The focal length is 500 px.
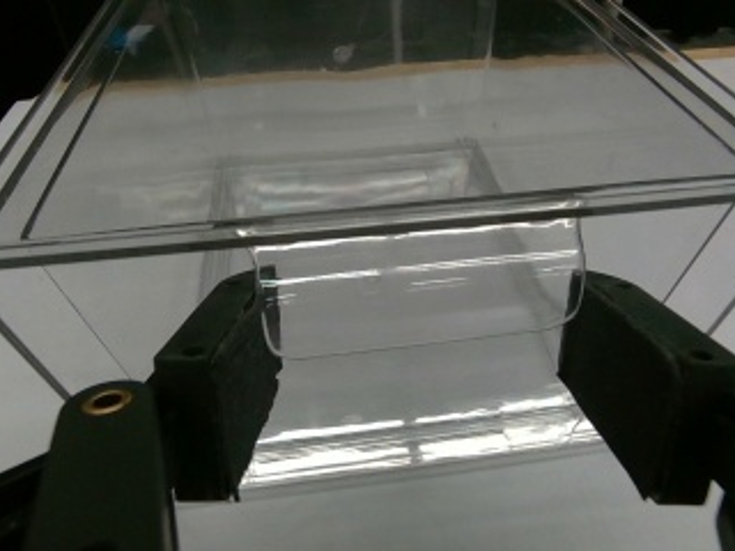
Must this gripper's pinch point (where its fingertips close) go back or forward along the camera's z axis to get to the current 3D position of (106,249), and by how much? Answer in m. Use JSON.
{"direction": "back", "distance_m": 0.031}

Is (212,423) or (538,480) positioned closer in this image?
(212,423)

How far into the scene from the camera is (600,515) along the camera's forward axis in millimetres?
158

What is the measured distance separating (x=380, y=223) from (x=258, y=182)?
0.209 m

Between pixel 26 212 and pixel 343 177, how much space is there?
189 millimetres

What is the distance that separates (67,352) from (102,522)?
0.044 meters

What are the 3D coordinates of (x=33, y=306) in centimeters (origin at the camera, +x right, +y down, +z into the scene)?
(-6.1, 0.6, 9.1)

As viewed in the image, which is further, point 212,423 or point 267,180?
point 267,180

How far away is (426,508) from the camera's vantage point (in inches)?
6.29

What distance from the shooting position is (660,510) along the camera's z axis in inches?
6.23

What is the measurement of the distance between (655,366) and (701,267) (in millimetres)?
52

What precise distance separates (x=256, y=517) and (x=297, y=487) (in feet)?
0.051

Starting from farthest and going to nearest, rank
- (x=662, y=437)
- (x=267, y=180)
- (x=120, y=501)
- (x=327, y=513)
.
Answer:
(x=267, y=180), (x=327, y=513), (x=662, y=437), (x=120, y=501)

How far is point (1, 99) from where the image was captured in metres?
1.113

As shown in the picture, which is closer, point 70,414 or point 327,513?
point 70,414

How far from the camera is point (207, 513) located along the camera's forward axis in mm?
160

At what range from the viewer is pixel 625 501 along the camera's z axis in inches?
6.31

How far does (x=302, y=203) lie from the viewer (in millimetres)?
257

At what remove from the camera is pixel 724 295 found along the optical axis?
113 mm

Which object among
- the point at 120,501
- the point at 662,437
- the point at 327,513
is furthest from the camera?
the point at 327,513

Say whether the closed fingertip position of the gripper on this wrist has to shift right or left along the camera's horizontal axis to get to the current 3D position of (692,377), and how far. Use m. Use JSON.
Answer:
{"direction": "right", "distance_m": 0.033}

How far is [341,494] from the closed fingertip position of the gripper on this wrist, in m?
0.085

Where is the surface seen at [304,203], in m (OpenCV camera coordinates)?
(-0.033, -0.037, 0.257)

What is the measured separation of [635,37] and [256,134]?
203 mm

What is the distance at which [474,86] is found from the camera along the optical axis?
0.906ft

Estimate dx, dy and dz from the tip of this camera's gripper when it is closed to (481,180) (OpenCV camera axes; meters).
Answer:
(0.049, -0.057, 0.149)

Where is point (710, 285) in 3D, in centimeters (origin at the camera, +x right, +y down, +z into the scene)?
(7.6, 0.2, 10.9)
